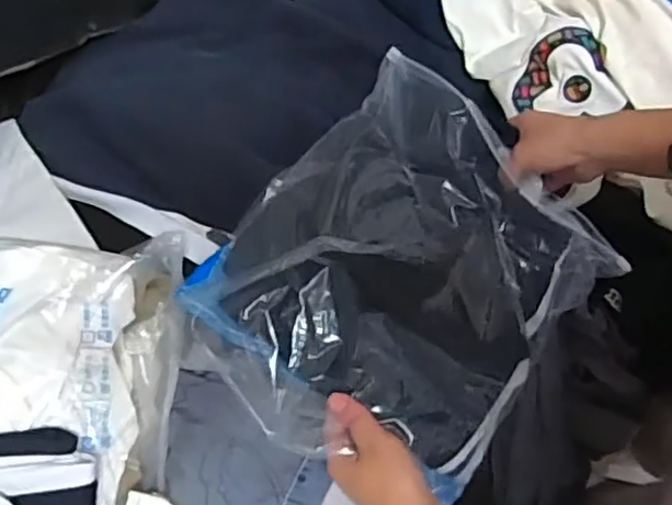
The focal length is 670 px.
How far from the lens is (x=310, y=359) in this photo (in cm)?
52.8

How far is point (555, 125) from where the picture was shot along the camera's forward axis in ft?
1.877

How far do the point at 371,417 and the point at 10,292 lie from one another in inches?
12.49

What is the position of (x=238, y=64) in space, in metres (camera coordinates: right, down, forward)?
(-0.100, -0.192, 0.692)

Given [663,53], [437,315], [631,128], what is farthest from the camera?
[663,53]

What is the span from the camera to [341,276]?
1.803 ft

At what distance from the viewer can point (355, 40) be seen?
0.715 meters

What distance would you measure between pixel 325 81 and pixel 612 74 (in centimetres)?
29.0

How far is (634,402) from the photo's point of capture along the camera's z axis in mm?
669

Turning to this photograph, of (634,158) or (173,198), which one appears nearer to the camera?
(634,158)

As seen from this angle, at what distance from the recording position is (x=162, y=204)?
25.42 inches

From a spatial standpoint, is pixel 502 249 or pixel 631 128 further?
pixel 502 249

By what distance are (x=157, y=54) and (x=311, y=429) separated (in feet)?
1.324

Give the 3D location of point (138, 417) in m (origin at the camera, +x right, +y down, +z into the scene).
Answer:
(-0.174, 0.146, 0.599)

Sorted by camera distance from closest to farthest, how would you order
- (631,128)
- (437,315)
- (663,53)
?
(631,128), (437,315), (663,53)

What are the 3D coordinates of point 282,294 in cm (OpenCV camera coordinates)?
(-4.2, 3.3, 52.7)

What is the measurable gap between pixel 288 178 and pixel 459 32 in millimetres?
274

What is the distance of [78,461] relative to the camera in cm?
55.0

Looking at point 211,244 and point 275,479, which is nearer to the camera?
point 275,479

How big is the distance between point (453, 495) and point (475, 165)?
0.951ft

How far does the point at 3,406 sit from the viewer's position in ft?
1.817

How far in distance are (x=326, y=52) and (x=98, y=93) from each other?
232mm

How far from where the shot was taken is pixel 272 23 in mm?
709
